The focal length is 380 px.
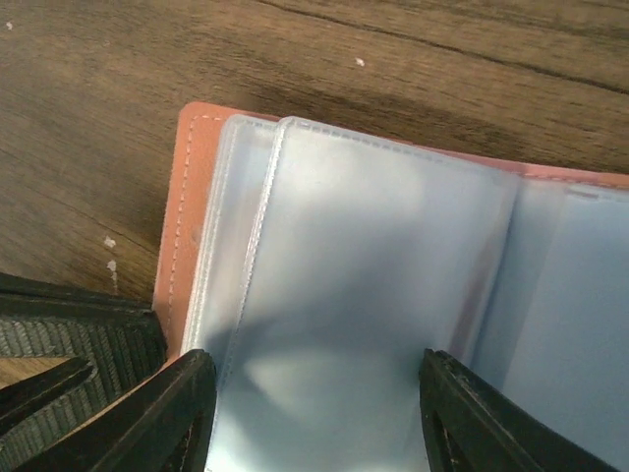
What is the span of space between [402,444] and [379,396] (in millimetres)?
14

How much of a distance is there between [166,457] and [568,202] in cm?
10.2

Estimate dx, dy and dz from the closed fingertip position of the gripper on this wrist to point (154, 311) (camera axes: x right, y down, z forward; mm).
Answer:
(-42, -15, 2)

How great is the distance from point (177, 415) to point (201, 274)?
3.1 centimetres

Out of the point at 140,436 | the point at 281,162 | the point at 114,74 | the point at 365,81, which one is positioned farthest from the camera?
the point at 114,74

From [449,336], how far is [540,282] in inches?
0.97

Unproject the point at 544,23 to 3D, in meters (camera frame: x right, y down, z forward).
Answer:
(0.057, -0.052, 0.092)

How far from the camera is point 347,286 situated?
3.46 inches

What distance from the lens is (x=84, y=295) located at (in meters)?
0.093

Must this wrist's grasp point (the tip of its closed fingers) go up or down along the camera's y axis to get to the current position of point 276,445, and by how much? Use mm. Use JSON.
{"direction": "down", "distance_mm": 17}

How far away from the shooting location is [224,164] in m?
0.086

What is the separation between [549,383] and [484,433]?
0.036 metres

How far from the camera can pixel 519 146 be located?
9.5 cm

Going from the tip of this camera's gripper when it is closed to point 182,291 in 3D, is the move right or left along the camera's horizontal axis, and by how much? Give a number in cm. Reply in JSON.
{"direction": "left", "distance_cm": 3.4}

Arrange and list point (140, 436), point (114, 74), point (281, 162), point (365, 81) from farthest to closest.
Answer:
point (114, 74)
point (365, 81)
point (281, 162)
point (140, 436)

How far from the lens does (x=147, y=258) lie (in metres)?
0.130

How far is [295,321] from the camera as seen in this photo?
9.0cm

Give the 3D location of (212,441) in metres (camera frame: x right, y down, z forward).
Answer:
(-0.025, 0.052, 0.096)

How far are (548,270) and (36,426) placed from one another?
123mm

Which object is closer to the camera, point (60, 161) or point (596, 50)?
point (596, 50)

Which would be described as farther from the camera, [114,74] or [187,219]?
[114,74]

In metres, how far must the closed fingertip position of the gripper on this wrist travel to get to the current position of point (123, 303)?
0.052

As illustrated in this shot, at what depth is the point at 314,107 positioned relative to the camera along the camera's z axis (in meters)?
0.110

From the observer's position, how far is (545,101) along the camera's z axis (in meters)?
0.093

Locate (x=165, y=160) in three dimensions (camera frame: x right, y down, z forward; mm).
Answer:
(-49, -25, 126)

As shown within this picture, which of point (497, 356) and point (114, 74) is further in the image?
point (114, 74)

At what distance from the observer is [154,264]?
12.9cm
